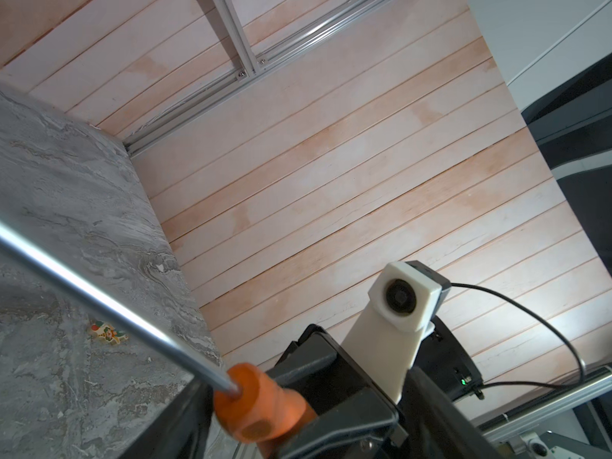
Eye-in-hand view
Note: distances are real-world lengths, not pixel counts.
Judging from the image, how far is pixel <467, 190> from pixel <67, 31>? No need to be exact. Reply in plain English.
The direct distance between pixel <467, 190> and pixel <67, 31> works out to 86cm.

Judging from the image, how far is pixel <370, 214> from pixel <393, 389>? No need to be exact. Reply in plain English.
The direct distance between pixel <370, 214> and pixel <393, 389> works out to 55cm.

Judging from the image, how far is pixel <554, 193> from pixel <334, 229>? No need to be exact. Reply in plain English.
The direct distance between pixel <554, 193> and pixel <334, 229> works out to 56cm.

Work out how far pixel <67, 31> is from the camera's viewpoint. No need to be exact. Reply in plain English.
Seen from the camera, pixel <67, 31> lies at a depth of 42cm.

